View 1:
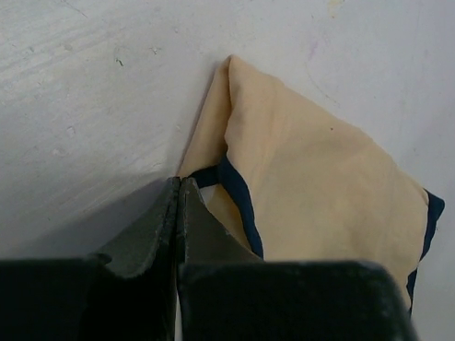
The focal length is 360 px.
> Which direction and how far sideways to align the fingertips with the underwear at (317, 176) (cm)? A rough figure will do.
right by 7 centimetres
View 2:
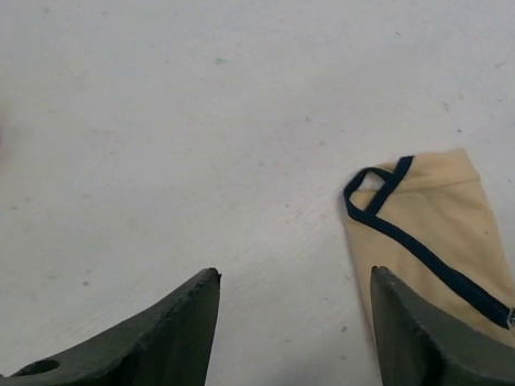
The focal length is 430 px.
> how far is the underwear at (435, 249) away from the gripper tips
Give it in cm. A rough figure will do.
14 centimetres
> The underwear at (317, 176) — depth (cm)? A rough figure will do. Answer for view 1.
19 centimetres
